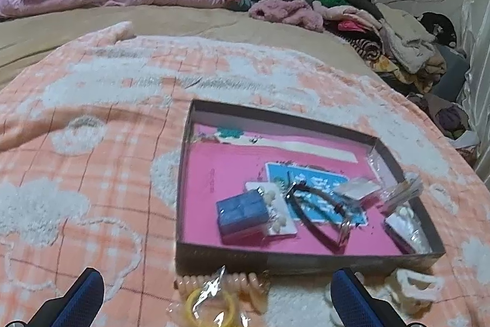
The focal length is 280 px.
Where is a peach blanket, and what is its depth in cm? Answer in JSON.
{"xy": [35, 188], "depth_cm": 25.4}
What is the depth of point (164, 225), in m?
0.253
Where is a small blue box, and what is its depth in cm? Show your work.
Location: (242, 215)
Endpoints: (217, 221), (265, 204)
Span in the image = √((265 − 217)² + (221 − 204)²) = 51 px
Real span ≈ 4.4 cm
Depth = focal length × real span ÷ span in the image = 280 × 4.4 ÷ 51 = 24.2 cm
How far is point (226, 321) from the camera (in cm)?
18.8
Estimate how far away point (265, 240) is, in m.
0.257
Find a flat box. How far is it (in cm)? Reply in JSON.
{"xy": [307, 260], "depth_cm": 21.4}
